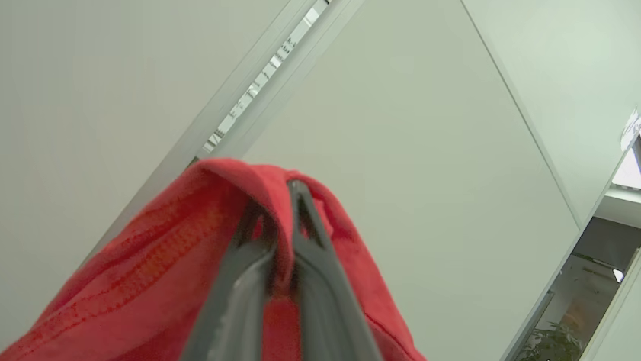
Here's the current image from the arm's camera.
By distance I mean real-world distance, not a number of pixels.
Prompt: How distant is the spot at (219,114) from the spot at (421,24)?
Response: Looks like 38.0 centimeters.

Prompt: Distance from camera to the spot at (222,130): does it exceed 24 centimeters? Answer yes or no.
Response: yes

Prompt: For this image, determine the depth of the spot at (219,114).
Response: It's about 46.8 centimeters away.

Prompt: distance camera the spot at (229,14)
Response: 45.3 centimeters.

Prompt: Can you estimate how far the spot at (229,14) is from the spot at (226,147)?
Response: approx 16.8 centimeters

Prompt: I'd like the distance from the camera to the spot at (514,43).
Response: It's 78.1 centimeters away.

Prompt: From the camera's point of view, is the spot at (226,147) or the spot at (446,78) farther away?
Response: The spot at (446,78), by depth.

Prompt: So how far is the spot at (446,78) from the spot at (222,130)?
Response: ~42.2 centimeters

